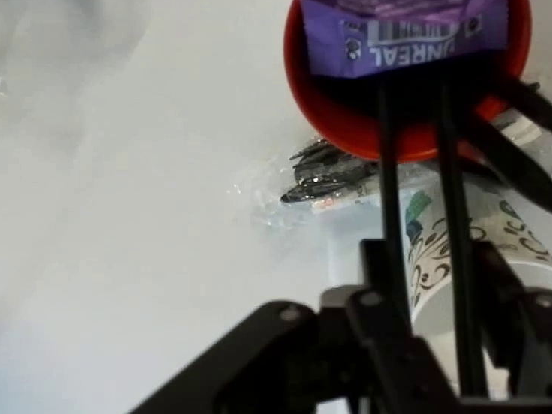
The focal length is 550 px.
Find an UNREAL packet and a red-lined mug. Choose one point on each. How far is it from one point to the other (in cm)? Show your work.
UNREAL packet: pixel (405, 5), depth ≈ 17.8 cm
Red-lined mug: pixel (348, 129), depth ≈ 21.5 cm
Difference across the image ≈ 3.8 cm
Depth difference = 21.5 - 17.8 = 3.7 cm
Total distance = √(difference across the image² + depth difference²) = √(3.8² + 3.7²) = 5.3 cm
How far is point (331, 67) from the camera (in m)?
0.188
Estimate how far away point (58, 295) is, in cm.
39.9
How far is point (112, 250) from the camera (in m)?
0.376
